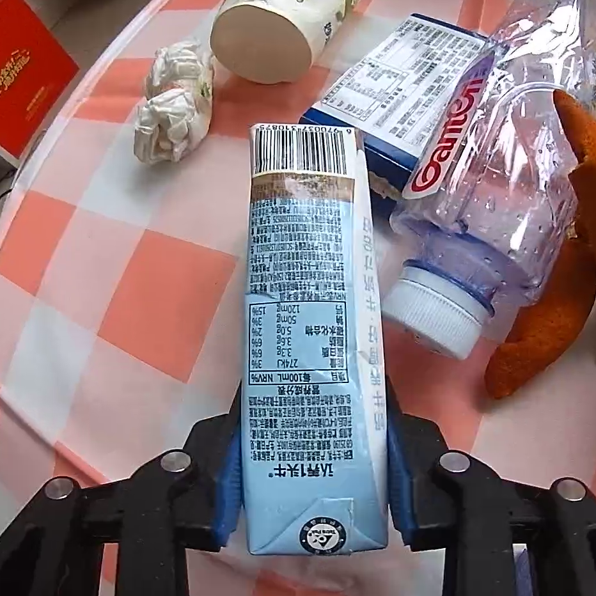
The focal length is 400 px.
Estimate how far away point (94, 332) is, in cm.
16.6
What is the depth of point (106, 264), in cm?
17.5
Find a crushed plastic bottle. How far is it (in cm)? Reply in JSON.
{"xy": [504, 154], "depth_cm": 10.5}
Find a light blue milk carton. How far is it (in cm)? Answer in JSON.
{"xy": [309, 320], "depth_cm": 9.5}
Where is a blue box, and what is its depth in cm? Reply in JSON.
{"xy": [395, 90], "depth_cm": 15.0}
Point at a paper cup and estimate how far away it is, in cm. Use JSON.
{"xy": [293, 20], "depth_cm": 14.5}
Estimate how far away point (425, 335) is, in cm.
10.9
